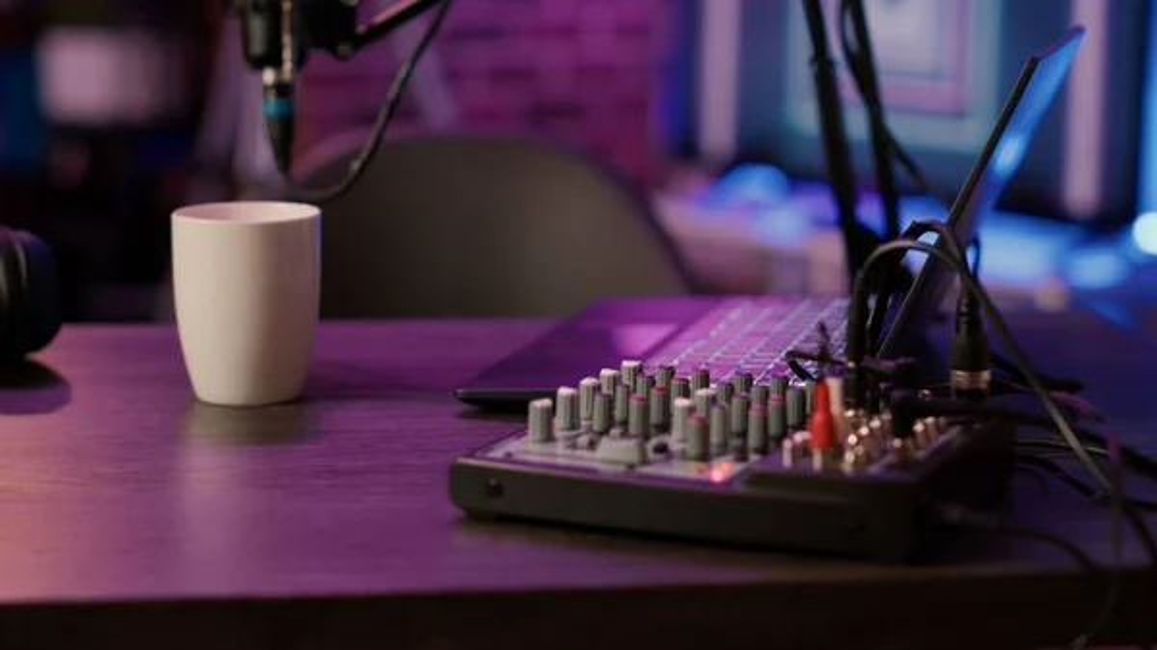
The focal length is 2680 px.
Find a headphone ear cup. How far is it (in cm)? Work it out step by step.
Position in the image: (33, 297)
Edge pixels: (31, 352), (35, 238)
Size in pixels = √((35 − 31)² + (352 − 238)²) = 114 px
Physical size ≈ 6.7 cm
Distance = focal length × physical size / size in pixels = 2680 × 6.7 / 114 = 157.5 cm
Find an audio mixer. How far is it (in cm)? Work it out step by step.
Position in the image: (735, 461)
Edge pixels: (461, 458), (1009, 473)
Size in pixels = √((1009 − 461)² + (473 − 458)²) = 548 px
Physical size ≈ 25.0 cm
Distance = focal length × physical size / size in pixels = 2680 × 25.0 / 548 = 122.3 cm
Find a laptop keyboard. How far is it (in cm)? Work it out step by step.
Position in the image: (754, 334)
Edge pixels: (645, 361), (847, 311)
Size in pixels = √((847 − 645)² + (361 − 311)²) = 208 px
Physical size ≈ 11.9 cm
Distance = focal length × physical size / size in pixels = 2680 × 11.9 / 208 = 153.3 cm
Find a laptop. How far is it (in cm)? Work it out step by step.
Position in the image: (768, 315)
Edge pixels: (467, 402), (1075, 54)
Size in pixels = √((1075 − 467)² + (402 − 54)²) = 701 px
Physical size ≈ 39.5 cm
Distance = focal length × physical size / size in pixels = 2680 × 39.5 / 701 = 151.0 cm
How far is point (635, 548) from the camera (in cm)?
122.0
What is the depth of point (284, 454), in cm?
138.1
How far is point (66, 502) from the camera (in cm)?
130.0
